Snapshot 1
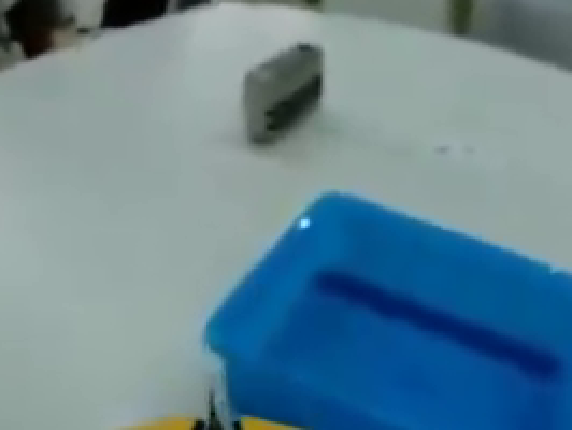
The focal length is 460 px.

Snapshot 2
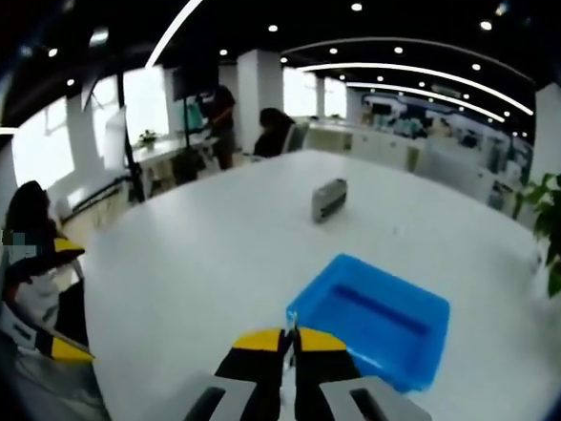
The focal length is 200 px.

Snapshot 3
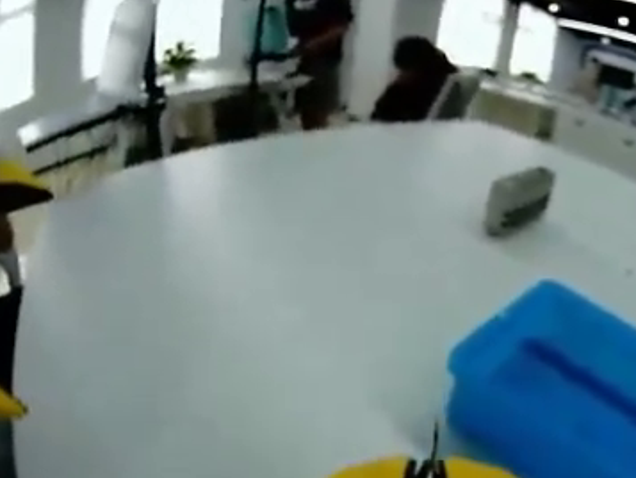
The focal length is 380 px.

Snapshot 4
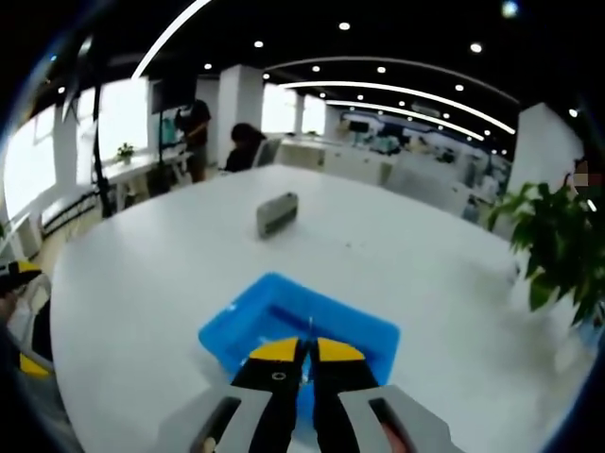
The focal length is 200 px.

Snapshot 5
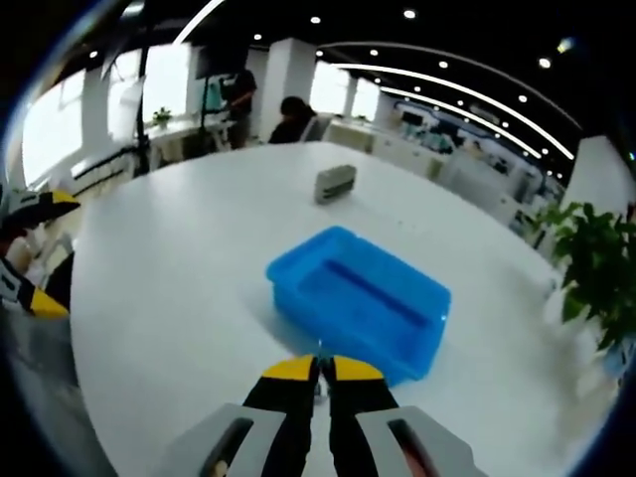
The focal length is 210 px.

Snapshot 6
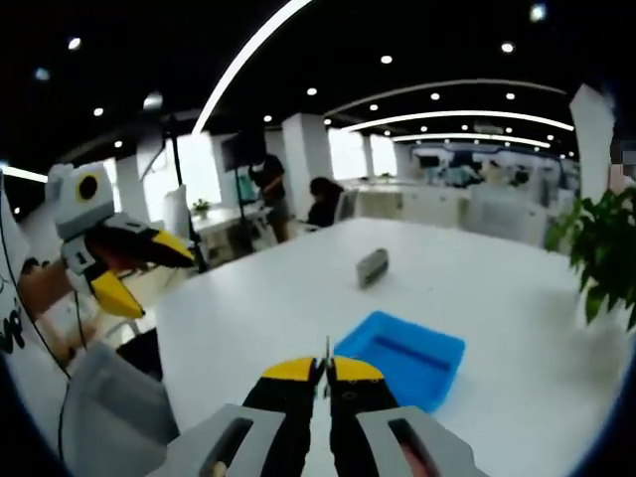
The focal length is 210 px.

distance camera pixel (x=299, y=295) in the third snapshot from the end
Approx. 22.7 cm.
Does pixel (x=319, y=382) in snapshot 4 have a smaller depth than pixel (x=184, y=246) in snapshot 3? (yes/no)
Yes.
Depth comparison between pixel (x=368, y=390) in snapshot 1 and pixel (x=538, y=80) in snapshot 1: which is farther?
Pixel (x=538, y=80) in snapshot 1.
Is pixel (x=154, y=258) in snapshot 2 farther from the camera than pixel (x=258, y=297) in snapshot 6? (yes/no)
No.
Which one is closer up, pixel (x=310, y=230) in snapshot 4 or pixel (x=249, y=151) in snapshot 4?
Pixel (x=310, y=230) in snapshot 4.
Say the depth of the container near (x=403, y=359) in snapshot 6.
Approx. 29.6 cm.
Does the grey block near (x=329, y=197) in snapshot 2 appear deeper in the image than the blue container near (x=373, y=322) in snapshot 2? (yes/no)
Yes.
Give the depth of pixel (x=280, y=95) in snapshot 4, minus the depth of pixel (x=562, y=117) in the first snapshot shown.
379.9 cm.
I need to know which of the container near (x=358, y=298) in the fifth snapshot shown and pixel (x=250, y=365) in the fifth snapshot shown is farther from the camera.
The container near (x=358, y=298) in the fifth snapshot shown.
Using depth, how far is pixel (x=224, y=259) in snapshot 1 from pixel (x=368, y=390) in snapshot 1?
Approx. 12.5 cm.
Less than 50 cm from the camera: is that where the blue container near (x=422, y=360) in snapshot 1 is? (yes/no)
Yes.
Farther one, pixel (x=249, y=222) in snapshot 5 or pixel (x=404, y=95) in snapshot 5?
Pixel (x=404, y=95) in snapshot 5.
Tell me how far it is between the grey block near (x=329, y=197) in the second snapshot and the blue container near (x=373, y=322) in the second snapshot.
Approx. 27.0 cm.
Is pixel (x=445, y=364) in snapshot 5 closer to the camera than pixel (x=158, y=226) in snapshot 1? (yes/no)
Yes.
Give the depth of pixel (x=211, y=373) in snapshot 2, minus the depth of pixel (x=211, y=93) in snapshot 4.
-303.4 cm.
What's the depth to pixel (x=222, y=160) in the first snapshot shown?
Approx. 39.0 cm.
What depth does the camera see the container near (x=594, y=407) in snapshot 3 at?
Approx. 18.4 cm.
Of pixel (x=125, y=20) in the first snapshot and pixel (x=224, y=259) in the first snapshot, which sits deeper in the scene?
Pixel (x=125, y=20) in the first snapshot.
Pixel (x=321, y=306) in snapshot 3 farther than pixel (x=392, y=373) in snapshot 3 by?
Approx. 6.5 cm.
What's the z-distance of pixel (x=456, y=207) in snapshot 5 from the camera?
Approx. 61.3 cm.
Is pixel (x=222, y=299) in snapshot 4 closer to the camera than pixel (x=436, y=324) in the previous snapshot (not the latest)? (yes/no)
No.
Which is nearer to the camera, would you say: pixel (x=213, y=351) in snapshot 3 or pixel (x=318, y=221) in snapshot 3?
Pixel (x=213, y=351) in snapshot 3.
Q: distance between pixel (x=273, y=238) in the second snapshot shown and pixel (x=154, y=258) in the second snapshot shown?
Approx. 24.8 cm.
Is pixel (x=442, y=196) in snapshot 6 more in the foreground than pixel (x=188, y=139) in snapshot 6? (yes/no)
Yes.
